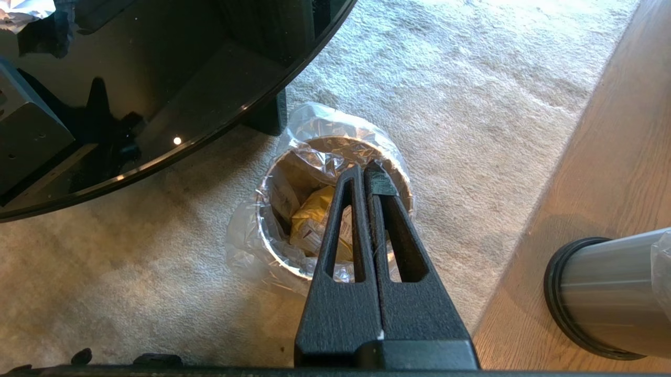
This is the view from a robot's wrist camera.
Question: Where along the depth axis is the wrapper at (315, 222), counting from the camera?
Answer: The depth is 476 millimetres.

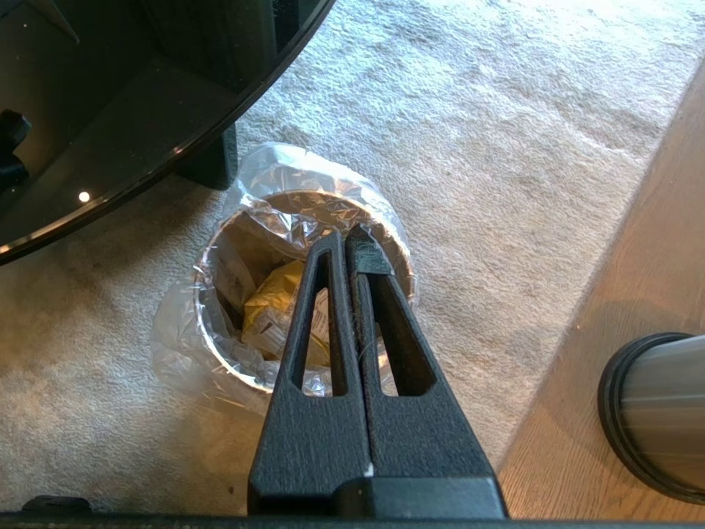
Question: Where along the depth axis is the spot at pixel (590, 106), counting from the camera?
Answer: The depth is 842 millimetres.

